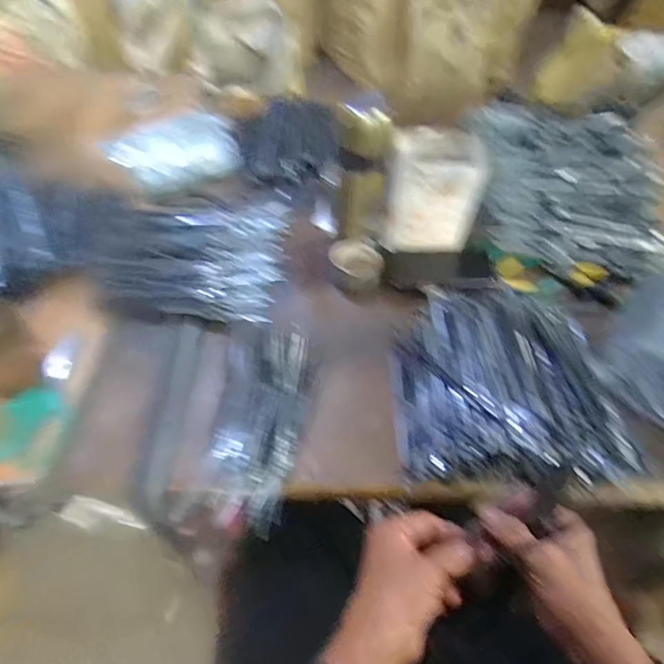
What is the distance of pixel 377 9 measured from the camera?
195.7 centimetres

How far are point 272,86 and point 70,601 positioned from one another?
4.789ft

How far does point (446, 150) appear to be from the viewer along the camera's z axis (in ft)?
1.987

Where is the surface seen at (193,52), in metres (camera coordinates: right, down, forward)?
(-0.378, -0.763, 1.166)

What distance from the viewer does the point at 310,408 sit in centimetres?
51.7

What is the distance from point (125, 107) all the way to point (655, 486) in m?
1.075

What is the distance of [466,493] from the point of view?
18.06 inches

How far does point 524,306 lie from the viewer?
1.883 ft

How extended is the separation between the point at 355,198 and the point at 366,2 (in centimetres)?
198.4

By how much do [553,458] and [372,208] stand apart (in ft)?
1.238

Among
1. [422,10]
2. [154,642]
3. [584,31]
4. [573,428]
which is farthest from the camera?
[422,10]

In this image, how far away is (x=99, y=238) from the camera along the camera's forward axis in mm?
618

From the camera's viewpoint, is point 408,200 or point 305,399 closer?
point 305,399

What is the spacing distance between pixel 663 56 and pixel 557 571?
168.6cm

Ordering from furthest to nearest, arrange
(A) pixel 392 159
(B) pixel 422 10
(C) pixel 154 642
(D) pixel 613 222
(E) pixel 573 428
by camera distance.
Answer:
1. (B) pixel 422 10
2. (C) pixel 154 642
3. (D) pixel 613 222
4. (A) pixel 392 159
5. (E) pixel 573 428

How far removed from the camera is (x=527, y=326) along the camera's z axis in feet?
1.779

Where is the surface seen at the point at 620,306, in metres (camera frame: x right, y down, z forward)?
(0.411, -0.037, 0.607)

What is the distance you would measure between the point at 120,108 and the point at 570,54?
144.1 centimetres

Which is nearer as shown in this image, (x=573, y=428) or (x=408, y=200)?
(x=573, y=428)

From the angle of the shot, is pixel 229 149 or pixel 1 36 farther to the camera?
pixel 1 36

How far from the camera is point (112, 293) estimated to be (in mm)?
573

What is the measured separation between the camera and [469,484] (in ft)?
1.551

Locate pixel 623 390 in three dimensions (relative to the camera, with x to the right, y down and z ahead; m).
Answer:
(0.354, 0.071, 0.518)
